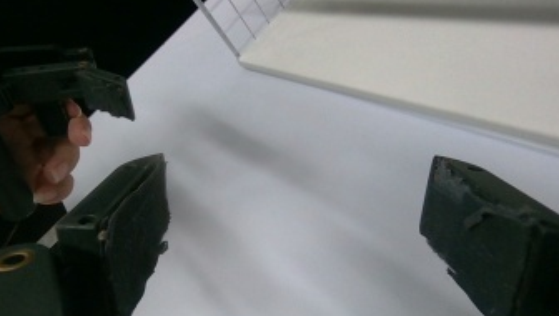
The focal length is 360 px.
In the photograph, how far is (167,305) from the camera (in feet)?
0.842

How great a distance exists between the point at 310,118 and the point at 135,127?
0.812 feet

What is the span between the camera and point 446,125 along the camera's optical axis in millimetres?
237

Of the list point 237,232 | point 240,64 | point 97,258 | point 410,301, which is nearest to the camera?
point 97,258

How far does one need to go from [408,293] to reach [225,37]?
0.965ft

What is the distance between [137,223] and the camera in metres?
0.074

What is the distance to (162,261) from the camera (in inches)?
11.21

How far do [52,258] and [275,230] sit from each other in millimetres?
197

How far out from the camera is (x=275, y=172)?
28.4 cm

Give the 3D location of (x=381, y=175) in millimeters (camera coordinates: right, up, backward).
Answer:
(66, -11, -237)

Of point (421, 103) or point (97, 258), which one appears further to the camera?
point (421, 103)

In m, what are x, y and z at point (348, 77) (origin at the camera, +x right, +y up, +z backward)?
(0.054, 0.063, -0.288)

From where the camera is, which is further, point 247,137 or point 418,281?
point 247,137

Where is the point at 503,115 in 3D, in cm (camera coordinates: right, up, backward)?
(12.4, 2.4, -20.8)

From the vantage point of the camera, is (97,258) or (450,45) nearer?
(97,258)

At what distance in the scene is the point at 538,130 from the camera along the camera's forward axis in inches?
7.63

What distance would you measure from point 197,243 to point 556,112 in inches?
9.49

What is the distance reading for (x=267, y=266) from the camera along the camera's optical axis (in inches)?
9.34

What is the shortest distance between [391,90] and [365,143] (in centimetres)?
4.1

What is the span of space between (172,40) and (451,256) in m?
0.543

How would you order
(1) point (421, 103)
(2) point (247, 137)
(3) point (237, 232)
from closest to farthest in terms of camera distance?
(1) point (421, 103), (3) point (237, 232), (2) point (247, 137)

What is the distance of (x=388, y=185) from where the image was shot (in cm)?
23.1

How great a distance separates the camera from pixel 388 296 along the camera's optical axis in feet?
0.633
